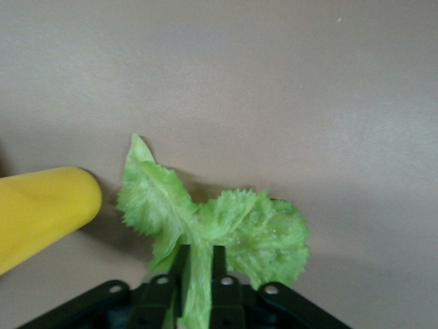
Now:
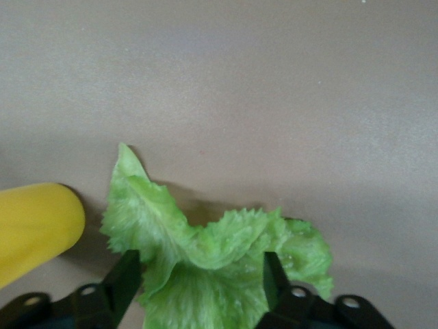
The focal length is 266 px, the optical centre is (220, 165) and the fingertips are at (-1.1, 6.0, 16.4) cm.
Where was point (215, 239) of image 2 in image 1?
[213, 213]
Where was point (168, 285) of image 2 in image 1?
[173, 253]
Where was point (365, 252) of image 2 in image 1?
[335, 228]
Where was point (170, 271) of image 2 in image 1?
[175, 241]
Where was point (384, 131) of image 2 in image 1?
[353, 128]
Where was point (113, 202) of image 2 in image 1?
[126, 184]
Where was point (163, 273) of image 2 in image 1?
[169, 243]
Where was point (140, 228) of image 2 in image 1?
[150, 206]
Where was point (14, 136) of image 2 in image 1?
[38, 126]
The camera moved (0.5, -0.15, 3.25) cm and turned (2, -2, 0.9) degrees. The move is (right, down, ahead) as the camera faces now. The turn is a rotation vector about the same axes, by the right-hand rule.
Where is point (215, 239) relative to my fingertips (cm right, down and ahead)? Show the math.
Same point in image 1: (213, 213)
Lens distortion: small
Without the rotation = (213, 213) rotated by (-2, 2, -0.9) degrees = (223, 223)
Parallax in y = 223 - 239 = -16 px
Pixels from centre = 223 - 165 = 58 px
Depth = (focal length * move down - pixels from centre * move ahead) / parallax = (266 * (-0.15) - 58 * 3.25) / (-16) = (-39.9 - 188.5) / (-16) = -228.4 / (-16) = 14.3 cm
Right of the camera = (x - centre x) * depth / focal length = (215 - 220) * 14.3 / 266 = -0.3 cm
Down from the camera = (y - centre y) * depth / focal length = (239 - 165) * 14.3 / 266 = 4.0 cm
Offset = (right, down, depth) - fingertips = (-0.3, 4.0, 14.3) - (-1.1, 6.0, 16.4) = (0.8, -2.0, -2.1) cm
Between the fingers? no
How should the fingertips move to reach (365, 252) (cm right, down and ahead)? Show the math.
Same point in image 1: (335, 228)
Lens distortion: small
Without the rotation = (335, 228) rotated by (-2, 2, -0.9) degrees = (348, 237)
Parallax in x = 348 - 365 = -17 px
Pixels from centre = 348 - 220 = 128 px
Depth = (focal length * move right - pixels from centre * move ahead) / parallax = (266 * 0.5 - 128 * 3.25) / (-17) = (133 - 416) / (-17) = -283 / (-17) = 16.6 cm
Right of the camera = (x - centre x) * depth / focal length = (365 - 220) * 16.6 / 266 = 9.0 cm
Down from the camera = (y - centre y) * depth / focal length = (252 - 165) * 16.6 / 266 = 5.4 cm
Offset = (right, down, depth) - fingertips = (9.0, 5.4, 16.6) - (-1.1, 6.0, 16.4) = (10.1, -0.6, 0.2) cm
Between the fingers? no
